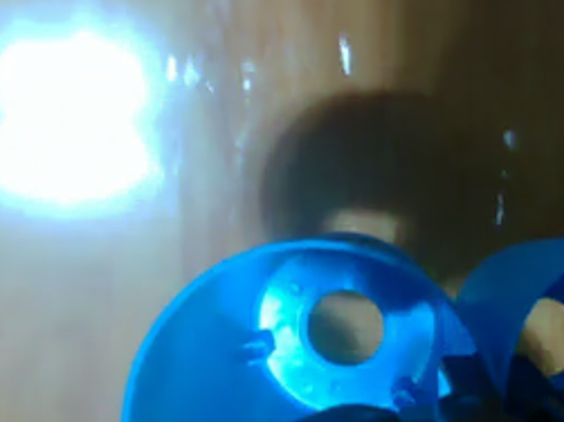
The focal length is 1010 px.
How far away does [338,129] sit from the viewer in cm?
38.4

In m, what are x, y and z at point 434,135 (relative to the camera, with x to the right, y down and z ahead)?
(0.059, -0.029, 0.387)

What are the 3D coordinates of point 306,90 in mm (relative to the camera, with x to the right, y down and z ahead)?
(9, -45, 380)

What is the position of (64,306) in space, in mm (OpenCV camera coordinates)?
(-83, 36, 392)

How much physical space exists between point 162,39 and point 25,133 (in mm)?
61

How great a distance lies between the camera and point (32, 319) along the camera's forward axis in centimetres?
39.3

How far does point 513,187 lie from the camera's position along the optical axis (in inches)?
15.49

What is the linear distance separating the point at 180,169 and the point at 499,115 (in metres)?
0.124

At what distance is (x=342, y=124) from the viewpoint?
15.10 inches

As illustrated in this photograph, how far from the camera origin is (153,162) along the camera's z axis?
38.2 centimetres

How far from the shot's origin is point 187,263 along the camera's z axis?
0.392 m

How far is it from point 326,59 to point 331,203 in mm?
55

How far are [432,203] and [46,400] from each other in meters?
0.167

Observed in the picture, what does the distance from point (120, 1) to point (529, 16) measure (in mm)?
153

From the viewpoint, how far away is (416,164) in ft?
1.276

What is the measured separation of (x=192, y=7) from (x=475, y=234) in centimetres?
14.0

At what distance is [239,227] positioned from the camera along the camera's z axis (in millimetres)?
390

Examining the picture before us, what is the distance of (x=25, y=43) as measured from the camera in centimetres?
37.0
